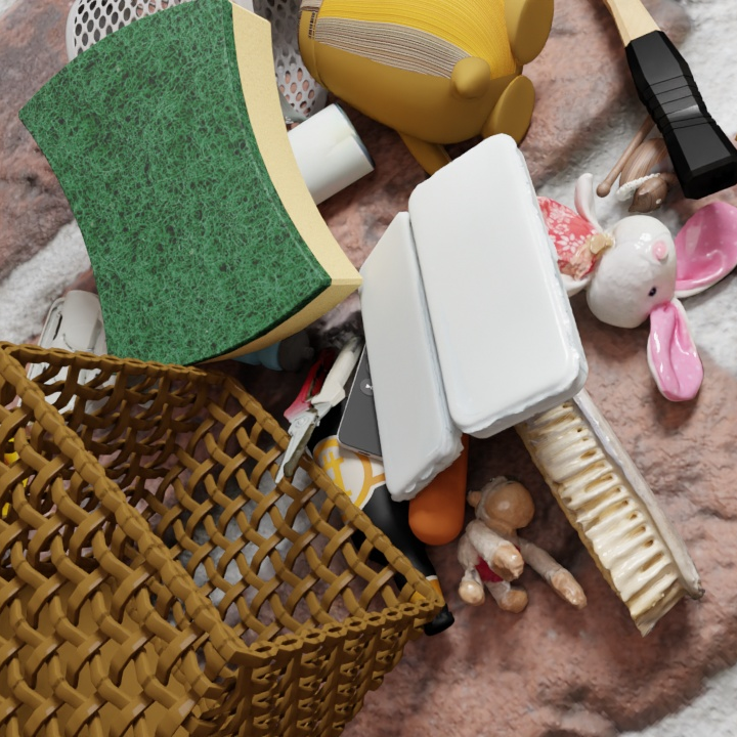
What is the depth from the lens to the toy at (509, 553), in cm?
65.8
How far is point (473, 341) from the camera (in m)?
0.60
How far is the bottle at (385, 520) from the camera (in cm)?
68.8
